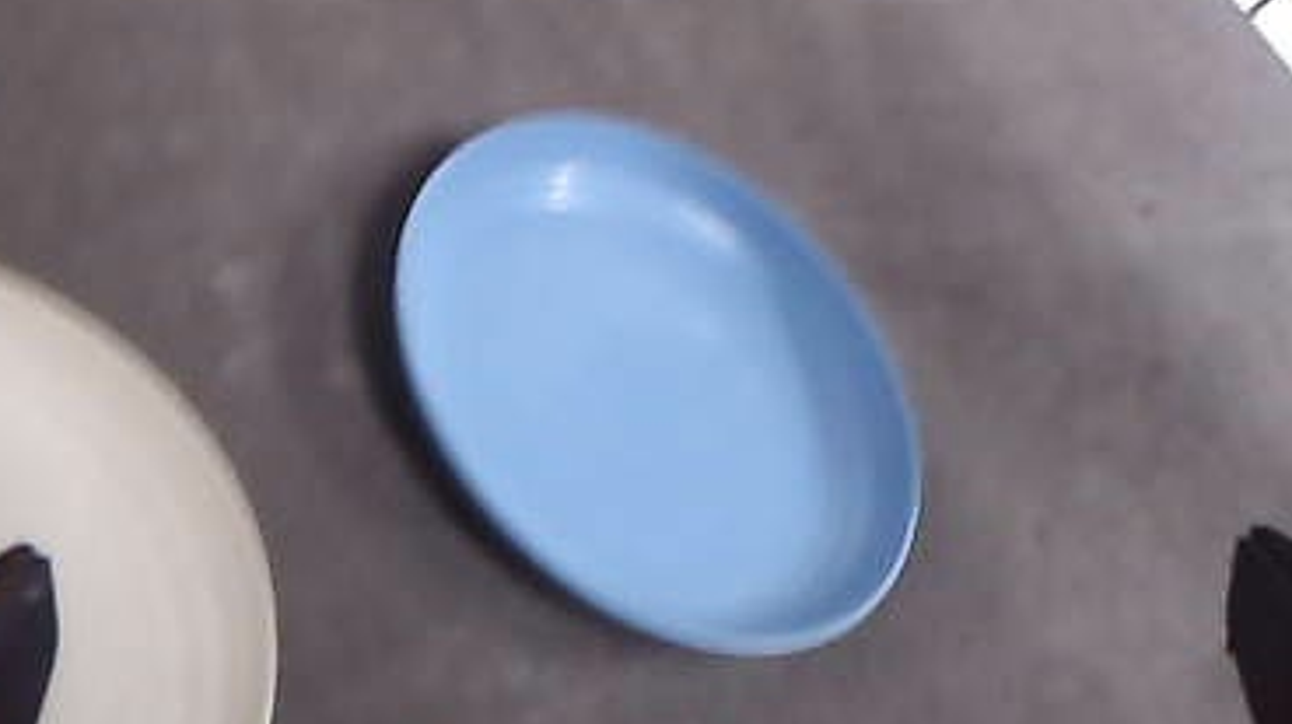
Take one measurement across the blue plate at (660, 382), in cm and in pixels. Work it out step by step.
True size: about 19.5 cm
Edges: (441, 169), (876, 604)
Size in the image = sqrt((876 - 441)^2 + (604 - 169)^2) = 615 px
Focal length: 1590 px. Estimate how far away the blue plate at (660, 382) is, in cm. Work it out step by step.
Distance = focal length * true size / size in the image = 1590 * 19.5 / 615 = 50.4 cm
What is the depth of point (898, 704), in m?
0.52
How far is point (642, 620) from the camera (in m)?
0.46
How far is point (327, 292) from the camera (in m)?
0.49
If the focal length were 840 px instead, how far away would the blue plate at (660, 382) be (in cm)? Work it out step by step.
Distance = focal length * true size / size in the image = 840 * 19.5 / 615 = 26.6 cm
